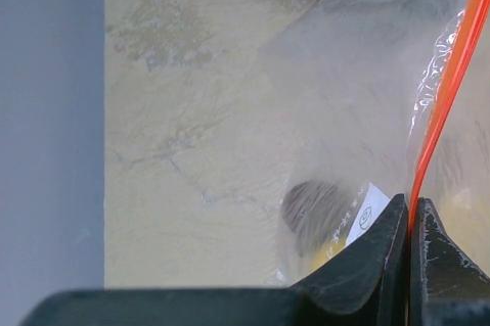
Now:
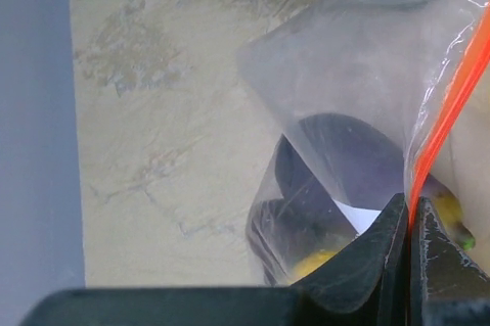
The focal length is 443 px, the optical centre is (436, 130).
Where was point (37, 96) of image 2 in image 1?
[68, 64]
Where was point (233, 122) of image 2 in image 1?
[261, 103]
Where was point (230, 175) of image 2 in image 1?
[255, 150]
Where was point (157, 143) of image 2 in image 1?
[184, 117]
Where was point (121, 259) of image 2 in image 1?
[141, 221]
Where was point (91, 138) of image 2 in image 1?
[118, 107]
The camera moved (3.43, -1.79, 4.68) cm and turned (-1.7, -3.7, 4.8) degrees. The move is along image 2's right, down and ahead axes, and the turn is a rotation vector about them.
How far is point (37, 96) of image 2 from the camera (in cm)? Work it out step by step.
Same point in image 1: (68, 64)
Lens distortion: too large to triangulate
Depth ≈ 42.4 cm
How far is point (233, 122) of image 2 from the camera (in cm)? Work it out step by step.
Same point in image 1: (261, 103)
Lens distortion: small
Corrected for the turn = (261, 103) rotated by (1.7, 3.7, -4.8) degrees = (291, 104)
Shift in x = 291 − 233 = 58 px
Pixels from centre = 291 − 436 = -145 px
Depth = (focal length × move right − pixels from centre × move ahead) / shift = (443 × 3.43 − (-145) × 4.68) / 58 = (1519.49 − (-678.6)) / 58 = 2198.09 / 58 = 37.9 cm
